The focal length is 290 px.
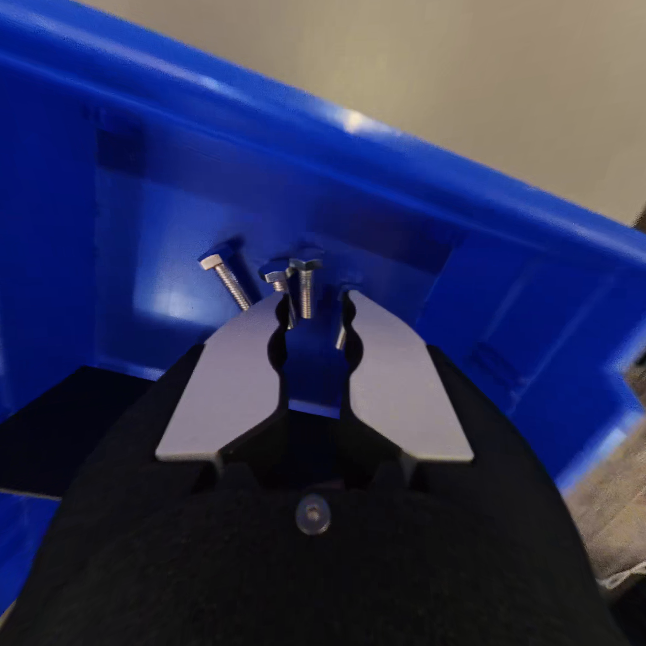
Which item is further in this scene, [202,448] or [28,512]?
[28,512]

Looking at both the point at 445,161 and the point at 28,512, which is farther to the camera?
the point at 28,512

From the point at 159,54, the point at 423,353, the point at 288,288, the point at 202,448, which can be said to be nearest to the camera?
the point at 159,54

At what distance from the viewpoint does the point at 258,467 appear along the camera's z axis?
0.240ft

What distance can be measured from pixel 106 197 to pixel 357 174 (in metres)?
0.139

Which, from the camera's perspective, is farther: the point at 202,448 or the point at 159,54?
the point at 202,448

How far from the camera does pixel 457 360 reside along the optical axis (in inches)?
5.47

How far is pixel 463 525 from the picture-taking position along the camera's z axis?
49mm

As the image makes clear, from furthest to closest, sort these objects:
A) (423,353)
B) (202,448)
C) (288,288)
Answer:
(288,288) → (423,353) → (202,448)

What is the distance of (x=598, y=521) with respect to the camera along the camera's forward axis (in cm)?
153.3

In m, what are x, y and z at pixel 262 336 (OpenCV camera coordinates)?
(-0.021, 0.004, 0.097)

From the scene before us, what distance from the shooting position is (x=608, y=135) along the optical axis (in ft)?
0.460

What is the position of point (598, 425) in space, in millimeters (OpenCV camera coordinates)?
(78, 29, 84)

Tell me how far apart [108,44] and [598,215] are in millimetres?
93

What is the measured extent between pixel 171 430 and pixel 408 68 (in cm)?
16.7

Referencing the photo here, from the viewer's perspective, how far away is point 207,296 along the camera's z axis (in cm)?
16.4

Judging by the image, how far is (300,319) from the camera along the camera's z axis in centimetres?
17.3

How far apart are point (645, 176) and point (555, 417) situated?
150mm

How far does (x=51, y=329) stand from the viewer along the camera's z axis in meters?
0.138

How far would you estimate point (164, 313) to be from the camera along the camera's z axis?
0.166 meters

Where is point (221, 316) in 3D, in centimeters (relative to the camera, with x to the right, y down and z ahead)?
(-6.1, -0.4, 16.9)

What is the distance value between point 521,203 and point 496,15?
0.126 meters

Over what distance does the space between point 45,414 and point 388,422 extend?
0.165 metres
